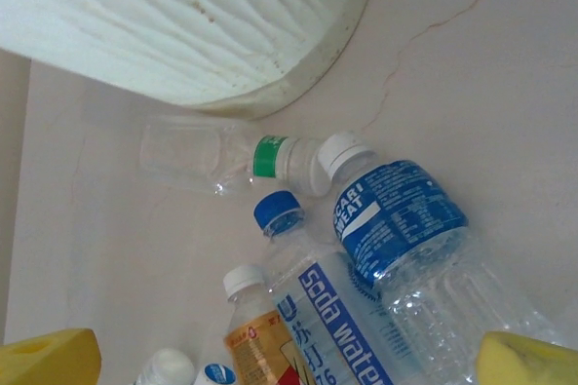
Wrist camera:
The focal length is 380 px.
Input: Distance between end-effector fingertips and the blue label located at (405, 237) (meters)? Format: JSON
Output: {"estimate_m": 0.109}
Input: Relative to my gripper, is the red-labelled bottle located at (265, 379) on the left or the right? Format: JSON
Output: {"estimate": "left"}
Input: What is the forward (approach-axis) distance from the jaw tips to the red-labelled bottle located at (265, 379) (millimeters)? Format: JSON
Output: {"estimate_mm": 90}
